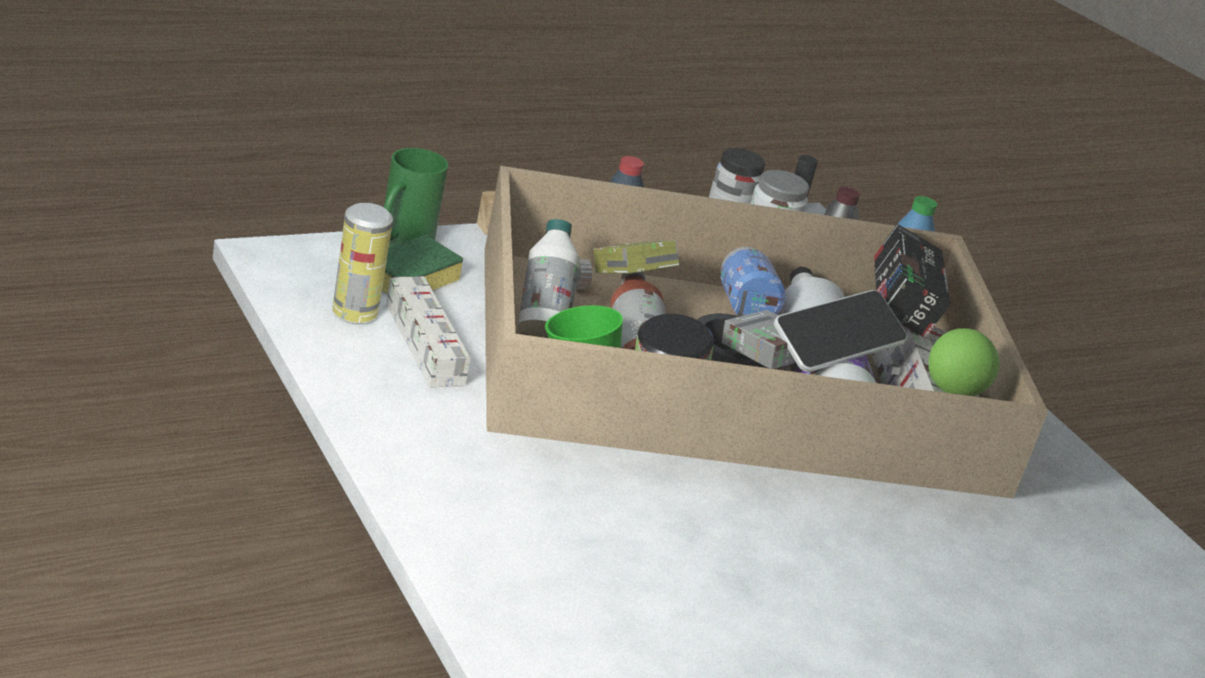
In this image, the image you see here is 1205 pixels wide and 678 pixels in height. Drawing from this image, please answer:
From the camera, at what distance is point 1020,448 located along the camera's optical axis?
1927mm

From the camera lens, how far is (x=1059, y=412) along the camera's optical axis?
3.53 meters

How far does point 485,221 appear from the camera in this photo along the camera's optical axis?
2238mm

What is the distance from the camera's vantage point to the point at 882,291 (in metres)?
2.08

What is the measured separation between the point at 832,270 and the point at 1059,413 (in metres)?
1.45

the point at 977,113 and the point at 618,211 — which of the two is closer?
the point at 618,211

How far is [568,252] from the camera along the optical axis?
202.7 cm

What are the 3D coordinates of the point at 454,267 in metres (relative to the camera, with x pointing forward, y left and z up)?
(2.106, 0.178, 0.087)

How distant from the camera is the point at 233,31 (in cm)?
431.2

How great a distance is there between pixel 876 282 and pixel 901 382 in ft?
0.50

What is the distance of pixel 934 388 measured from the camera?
1.96 meters

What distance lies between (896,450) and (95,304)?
177.1cm

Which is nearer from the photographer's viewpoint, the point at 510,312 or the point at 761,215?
the point at 510,312

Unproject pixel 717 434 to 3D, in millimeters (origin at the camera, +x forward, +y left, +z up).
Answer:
(1891, -125, -104)

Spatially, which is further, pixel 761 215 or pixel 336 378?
pixel 761 215

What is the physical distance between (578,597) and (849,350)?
1.604ft

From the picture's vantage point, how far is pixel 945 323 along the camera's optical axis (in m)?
2.22
